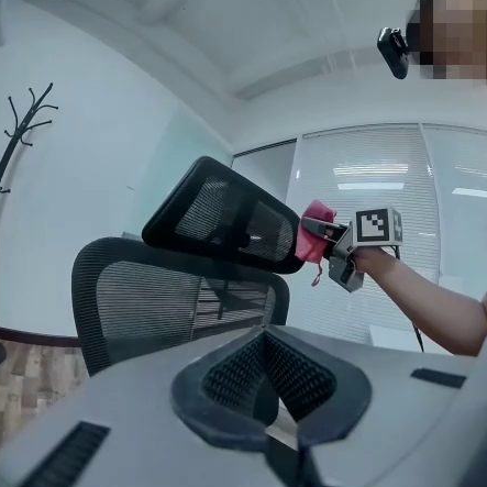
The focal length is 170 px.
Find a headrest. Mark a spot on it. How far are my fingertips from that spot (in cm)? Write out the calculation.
Where the fingertips would meet: at (272, 315), depth ≈ 11.0 cm
Headrest: at (225, 225), depth ≈ 30.9 cm
Forward = object depth - fingertip depth = 30.9 - 11.0 = 19.9 cm
Right of the fingertips ≈ -7.4 cm
Down from the fingertips ≈ -7.9 cm
Distance = √(forward² + right² + down²) = √(19.9² + (-7.4)² + (-7.9)²) = 22.7 cm
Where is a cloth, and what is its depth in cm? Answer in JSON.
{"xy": [314, 242], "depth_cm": 34.4}
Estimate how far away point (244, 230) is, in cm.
34.5
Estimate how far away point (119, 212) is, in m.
1.084
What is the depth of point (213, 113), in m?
1.823
